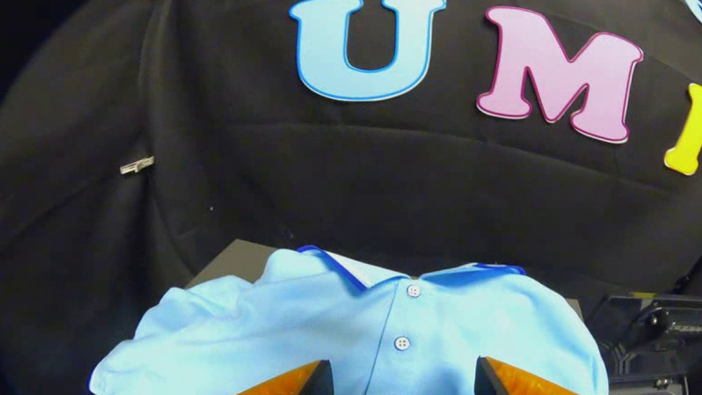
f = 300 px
Measured in 3D, the distance from the spot at (271,241) to the spot at (612,226) is 97.5 centimetres.
From where the picture was taken, the spot at (482,153) is about 60.7 centimetres away.
The straight-line distance between the spot at (493,220) and the spot at (387,235) is 27.5 centimetres.
A straight line from the spot at (374,133) to the spot at (482,153) would be 24.1 centimetres long.
